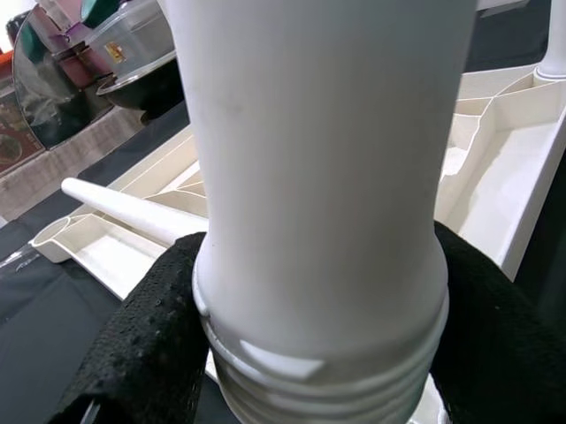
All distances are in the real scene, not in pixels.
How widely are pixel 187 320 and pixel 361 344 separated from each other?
3.1 cm

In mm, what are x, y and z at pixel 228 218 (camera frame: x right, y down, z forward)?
(-10, 1, 58)

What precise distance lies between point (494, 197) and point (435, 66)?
19.2 centimetres

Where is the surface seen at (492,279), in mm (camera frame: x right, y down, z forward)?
(38, 12, 66)

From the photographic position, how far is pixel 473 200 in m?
0.218

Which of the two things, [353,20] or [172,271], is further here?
[172,271]

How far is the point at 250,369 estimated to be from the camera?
2.39 inches

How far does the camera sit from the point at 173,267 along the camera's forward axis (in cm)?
7.1

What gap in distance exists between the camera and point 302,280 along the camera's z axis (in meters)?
0.056

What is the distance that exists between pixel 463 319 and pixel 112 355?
0.060 meters

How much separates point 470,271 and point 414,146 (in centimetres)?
2.9

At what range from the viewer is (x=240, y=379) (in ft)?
0.207

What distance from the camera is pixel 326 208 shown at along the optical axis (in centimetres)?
5.6

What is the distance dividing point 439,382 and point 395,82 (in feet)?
0.191

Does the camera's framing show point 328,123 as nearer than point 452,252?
Yes

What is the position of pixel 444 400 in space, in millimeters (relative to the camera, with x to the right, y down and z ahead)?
(31, 37, 70)

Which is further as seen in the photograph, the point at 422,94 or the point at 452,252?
the point at 452,252

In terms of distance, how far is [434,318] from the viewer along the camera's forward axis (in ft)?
0.202

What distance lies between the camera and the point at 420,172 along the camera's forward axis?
59 mm

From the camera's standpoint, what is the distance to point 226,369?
0.215ft
